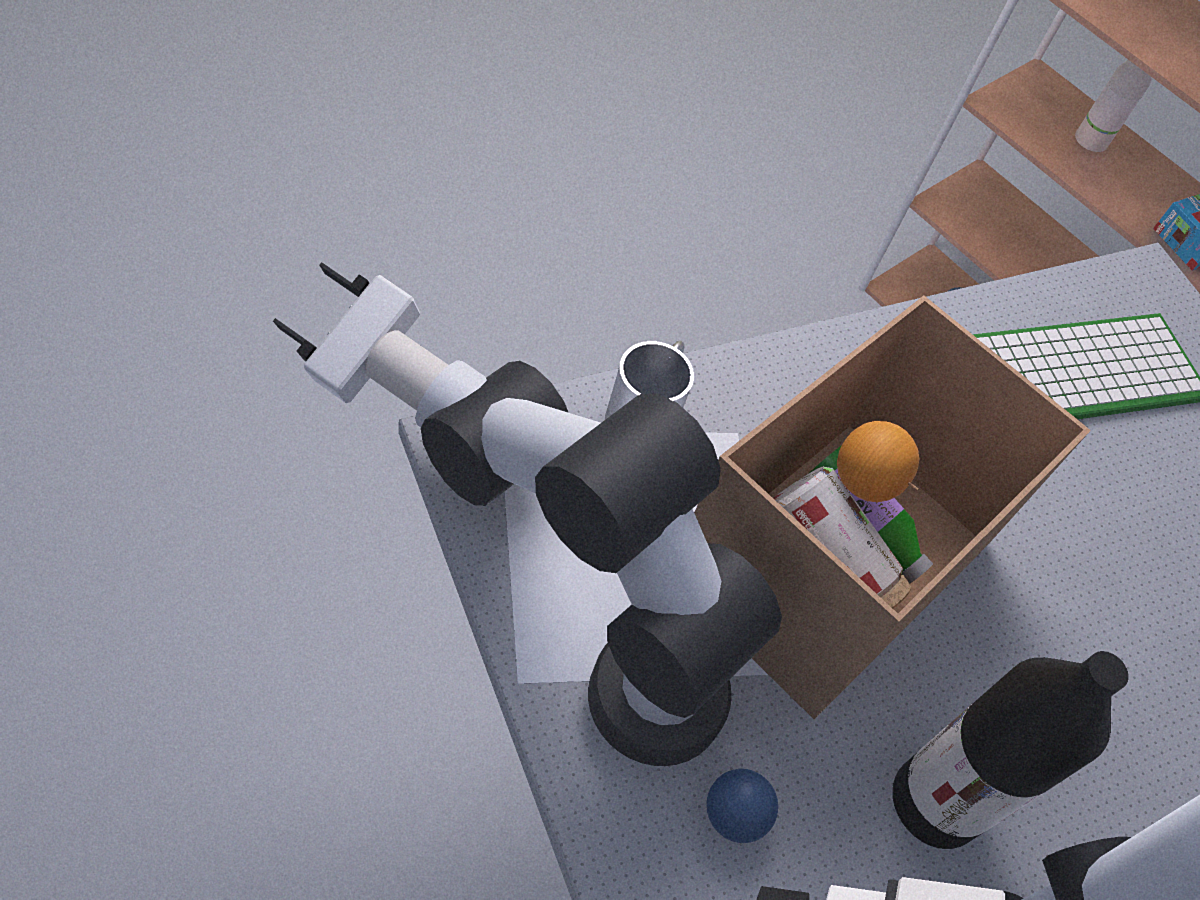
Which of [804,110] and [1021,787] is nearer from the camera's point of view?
[1021,787]

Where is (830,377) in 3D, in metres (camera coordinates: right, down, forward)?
(0.210, -0.066, 1.094)

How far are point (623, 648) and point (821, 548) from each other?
18.2 cm

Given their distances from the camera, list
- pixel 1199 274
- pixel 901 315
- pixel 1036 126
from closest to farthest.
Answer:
pixel 901 315 < pixel 1199 274 < pixel 1036 126

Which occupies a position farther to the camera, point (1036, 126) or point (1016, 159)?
point (1016, 159)

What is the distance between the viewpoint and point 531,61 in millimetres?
2746

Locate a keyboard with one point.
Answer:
[1102, 364]

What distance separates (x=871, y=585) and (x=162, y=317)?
5.143 ft

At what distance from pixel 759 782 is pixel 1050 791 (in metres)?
0.31

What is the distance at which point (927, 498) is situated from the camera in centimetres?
130.1

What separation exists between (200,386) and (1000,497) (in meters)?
1.44

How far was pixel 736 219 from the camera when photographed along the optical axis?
8.445 feet

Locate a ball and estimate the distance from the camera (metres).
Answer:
(742, 805), 1.021 metres

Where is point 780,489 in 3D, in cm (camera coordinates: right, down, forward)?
(19.2, 4.2, 127.6)

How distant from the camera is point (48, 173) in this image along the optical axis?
2334mm

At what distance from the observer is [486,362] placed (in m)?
2.26

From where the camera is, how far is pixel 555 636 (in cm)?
114.4

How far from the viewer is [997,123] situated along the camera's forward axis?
2081 millimetres

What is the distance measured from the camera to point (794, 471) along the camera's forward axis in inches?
50.68
